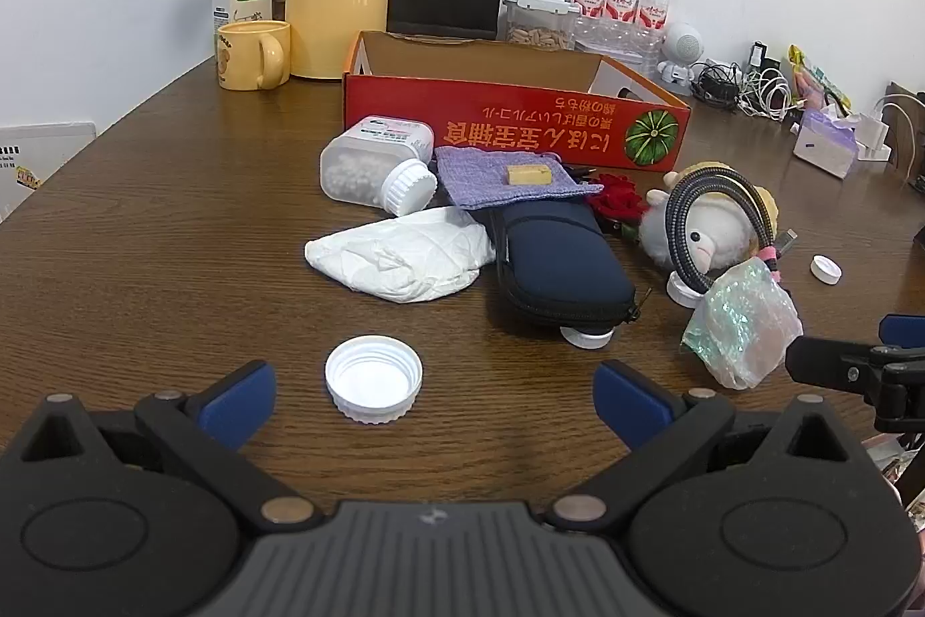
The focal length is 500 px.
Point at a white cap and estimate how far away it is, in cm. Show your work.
Location: (374, 379)
Opposite edges: (325, 380), (422, 380)
Size in the image = 422 − 325 = 97 px
Real size ≈ 4.1 cm
Depth = focal length × real size ÷ size in the image = 500 × 4.1 ÷ 97 = 21.1 cm
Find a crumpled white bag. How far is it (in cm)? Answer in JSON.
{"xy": [399, 253], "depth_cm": 28.5}
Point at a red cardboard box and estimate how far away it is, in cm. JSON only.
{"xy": [493, 126], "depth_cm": 42.6}
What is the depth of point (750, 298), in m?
0.213
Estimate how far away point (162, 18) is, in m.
0.790
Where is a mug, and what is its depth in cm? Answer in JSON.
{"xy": [251, 55], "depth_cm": 54.8}
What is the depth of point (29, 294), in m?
0.234
